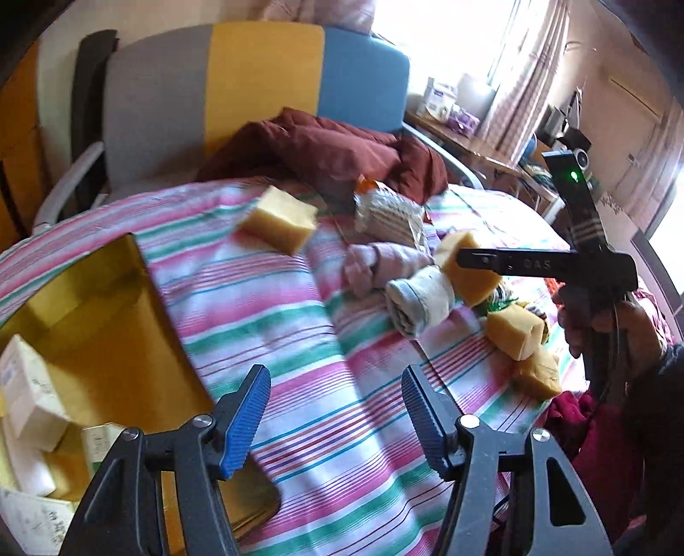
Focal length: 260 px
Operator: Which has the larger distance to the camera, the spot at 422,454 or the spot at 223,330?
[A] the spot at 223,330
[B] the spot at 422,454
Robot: A
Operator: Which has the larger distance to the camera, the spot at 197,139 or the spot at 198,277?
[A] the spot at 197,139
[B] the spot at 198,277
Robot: A
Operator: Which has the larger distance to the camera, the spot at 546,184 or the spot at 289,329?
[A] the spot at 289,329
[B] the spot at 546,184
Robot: B
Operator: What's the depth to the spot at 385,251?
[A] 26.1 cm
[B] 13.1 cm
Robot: A
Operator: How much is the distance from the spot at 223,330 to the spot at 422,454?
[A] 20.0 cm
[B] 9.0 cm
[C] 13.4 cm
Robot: A
